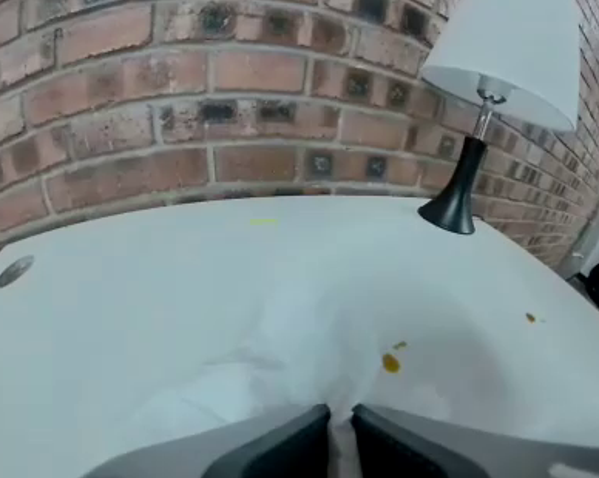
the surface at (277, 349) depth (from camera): 0.129 m.
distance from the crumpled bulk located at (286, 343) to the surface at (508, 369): 0.163 m.
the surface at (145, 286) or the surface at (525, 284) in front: The surface at (145, 286).
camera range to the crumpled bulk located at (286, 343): 0.132 m.
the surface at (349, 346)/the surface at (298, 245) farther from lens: The surface at (298, 245).
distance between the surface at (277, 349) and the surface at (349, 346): 0.045 m.
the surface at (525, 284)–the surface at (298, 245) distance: 0.279 m.
